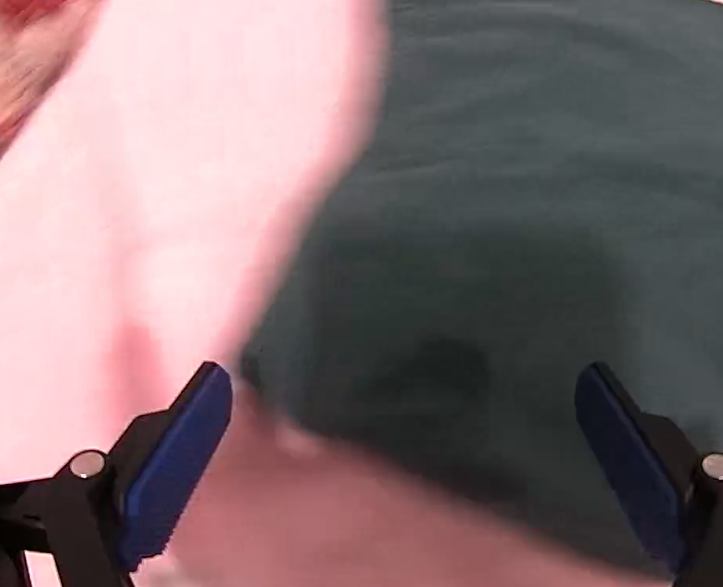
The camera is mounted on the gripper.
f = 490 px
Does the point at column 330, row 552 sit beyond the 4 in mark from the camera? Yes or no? Yes.
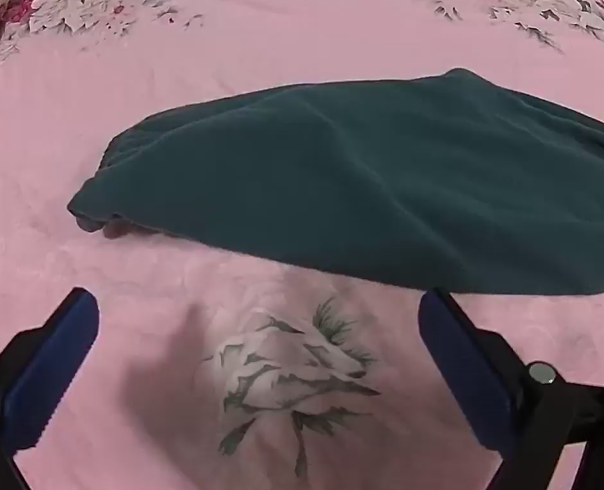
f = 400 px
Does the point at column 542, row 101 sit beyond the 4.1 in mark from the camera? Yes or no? Yes.
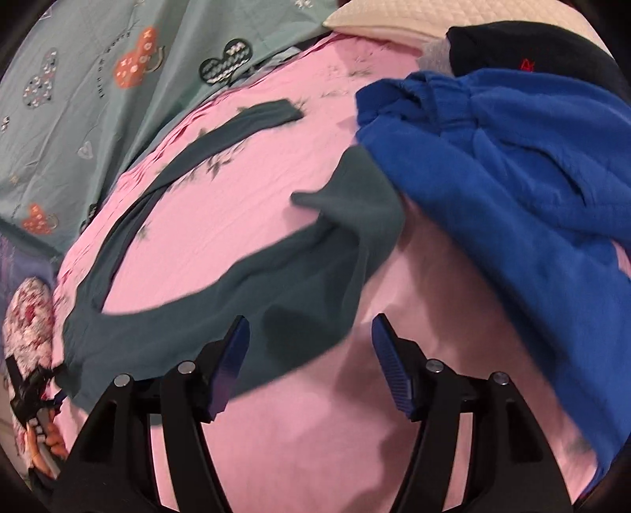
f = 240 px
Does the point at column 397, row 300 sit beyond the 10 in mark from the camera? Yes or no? No.
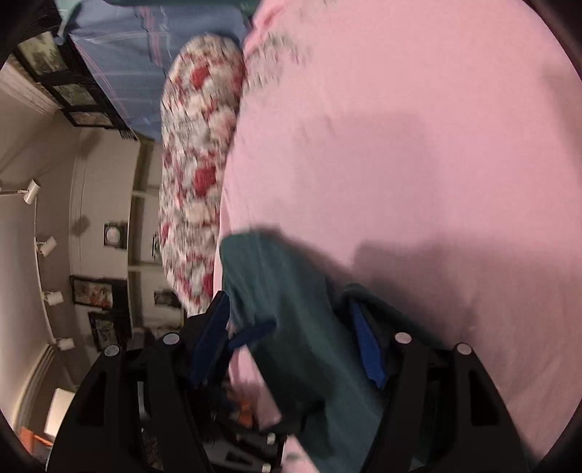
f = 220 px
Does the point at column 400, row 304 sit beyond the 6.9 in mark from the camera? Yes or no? No.
